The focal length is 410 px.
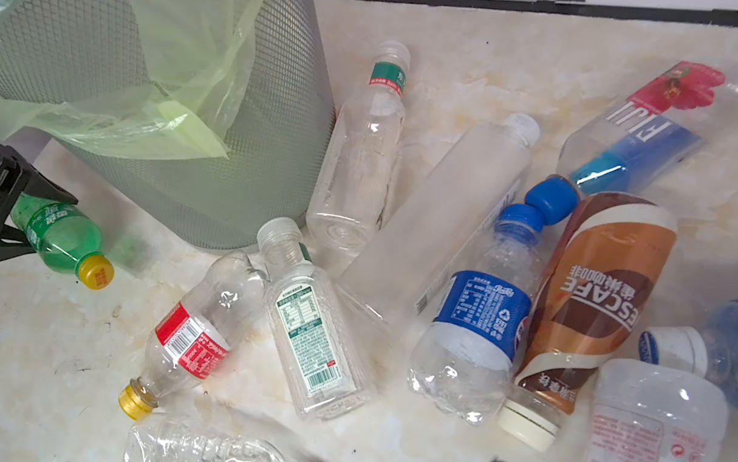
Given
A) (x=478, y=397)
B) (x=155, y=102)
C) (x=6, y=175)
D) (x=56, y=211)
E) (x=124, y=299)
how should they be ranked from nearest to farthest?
(x=155, y=102)
(x=478, y=397)
(x=6, y=175)
(x=56, y=211)
(x=124, y=299)

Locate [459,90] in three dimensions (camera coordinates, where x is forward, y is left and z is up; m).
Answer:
(0.456, -0.085, 0.133)

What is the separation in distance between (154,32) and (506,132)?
0.278m

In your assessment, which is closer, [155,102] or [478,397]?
[155,102]

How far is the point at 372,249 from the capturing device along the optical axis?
32.8cm

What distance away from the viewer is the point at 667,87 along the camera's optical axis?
359mm

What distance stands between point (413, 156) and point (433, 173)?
0.256 ft

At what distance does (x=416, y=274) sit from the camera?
315 mm

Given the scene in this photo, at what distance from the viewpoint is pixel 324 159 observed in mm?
373

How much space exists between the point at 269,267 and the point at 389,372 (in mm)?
129

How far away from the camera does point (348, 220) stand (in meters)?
0.342

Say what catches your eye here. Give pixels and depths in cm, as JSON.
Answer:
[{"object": "blue-labelled bottle", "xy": [480, 324], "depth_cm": 28.8}, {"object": "red-labelled bottle", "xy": [194, 343], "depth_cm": 30.8}]

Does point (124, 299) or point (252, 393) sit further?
point (124, 299)

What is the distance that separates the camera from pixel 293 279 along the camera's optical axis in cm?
32.0

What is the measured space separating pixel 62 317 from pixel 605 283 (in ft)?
1.636

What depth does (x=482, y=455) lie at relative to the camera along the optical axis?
305 mm

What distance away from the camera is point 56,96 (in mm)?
179

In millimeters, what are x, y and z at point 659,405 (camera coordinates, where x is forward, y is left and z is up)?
(257, -152, -89)
